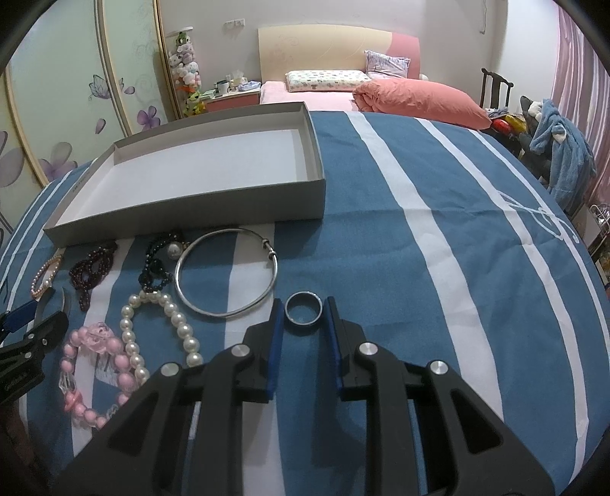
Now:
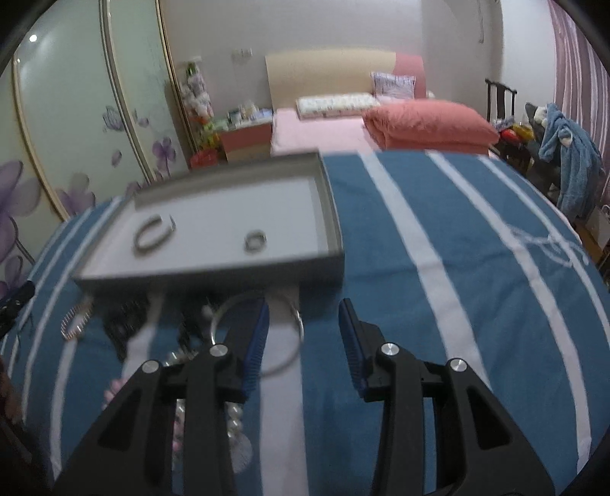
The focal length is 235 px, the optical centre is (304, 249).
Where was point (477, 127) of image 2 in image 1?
[469, 110]
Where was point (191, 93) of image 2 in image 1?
[179, 62]
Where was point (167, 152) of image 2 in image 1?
[151, 120]
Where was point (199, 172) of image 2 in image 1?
[180, 123]
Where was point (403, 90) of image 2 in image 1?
[396, 70]
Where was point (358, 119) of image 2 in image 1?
[347, 93]
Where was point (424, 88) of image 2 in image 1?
[418, 70]
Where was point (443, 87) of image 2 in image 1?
[438, 73]
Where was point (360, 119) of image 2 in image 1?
[350, 94]
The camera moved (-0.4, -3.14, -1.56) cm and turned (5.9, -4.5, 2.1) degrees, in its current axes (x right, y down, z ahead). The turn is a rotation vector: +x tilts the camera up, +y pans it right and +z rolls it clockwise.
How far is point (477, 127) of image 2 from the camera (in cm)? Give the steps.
Match in image 1: (469, 110)
Lens distortion: too large to triangulate
Depth by eye ≈ 83.6 cm
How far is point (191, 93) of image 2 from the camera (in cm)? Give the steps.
Match in image 1: (179, 62)
Lens distortion: too large to triangulate
Depth by eye ≈ 151.2 cm
